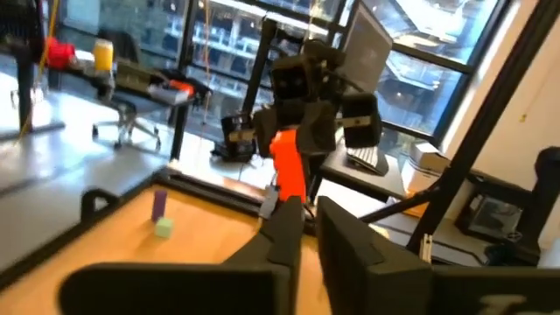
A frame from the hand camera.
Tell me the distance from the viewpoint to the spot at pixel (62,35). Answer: Approximately 3.39m.
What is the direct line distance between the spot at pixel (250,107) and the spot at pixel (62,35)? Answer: Roughly 3.54m in a straight line.
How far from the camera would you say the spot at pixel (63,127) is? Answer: That's 2.85m.
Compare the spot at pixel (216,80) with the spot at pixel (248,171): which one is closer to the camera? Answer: Going with the spot at pixel (248,171).
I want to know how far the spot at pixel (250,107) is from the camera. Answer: The spot at pixel (250,107) sits about 1.27m away.
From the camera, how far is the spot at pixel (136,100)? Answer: Approximately 2.80m.
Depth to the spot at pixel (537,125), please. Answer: Estimated at 2.68m.
